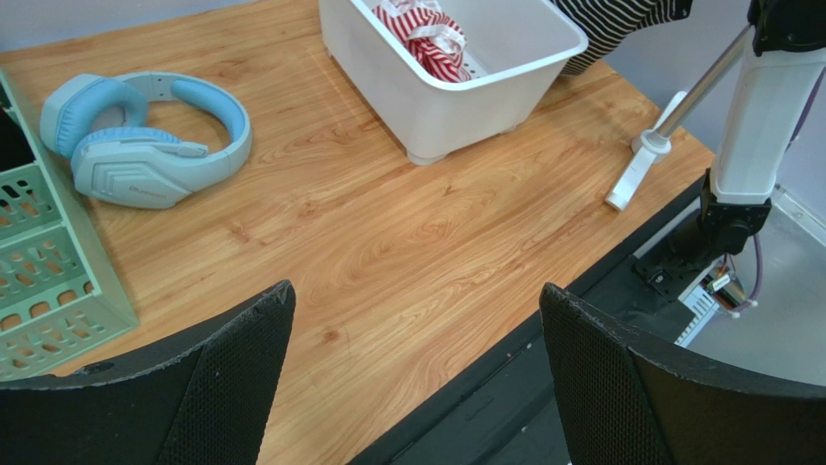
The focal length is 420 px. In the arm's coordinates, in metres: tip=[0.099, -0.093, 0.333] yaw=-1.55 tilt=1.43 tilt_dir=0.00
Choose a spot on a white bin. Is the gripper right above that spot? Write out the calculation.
White bin: at (440, 115)
Spot straight below the gripper: (359, 422)
Gap right in the picture: about 0.061 m
Gap up in the picture: about 0.329 m
Picture right, in the arm's axes = (cos(yaw), sin(yaw)) = (cos(-1.55), sin(-1.55)) = (0.021, -1.000)
Picture up, in the arm's axes = (-sin(yaw), cos(yaw)) = (1.000, 0.021)
Move = gap right * picture right + gap up * picture up = 0.061 * (0.021, -1.000) + 0.329 * (1.000, 0.021) = (0.330, -0.054) m
Goal = tip + move = (0.099, -0.093) + (0.330, -0.054) = (0.429, -0.147) m
Distance to move = sqrt(0.330^2 + (-0.054)^2) = 0.334 m
Lined up (within 0.02 m)? 0.334 >= 0.02, so no
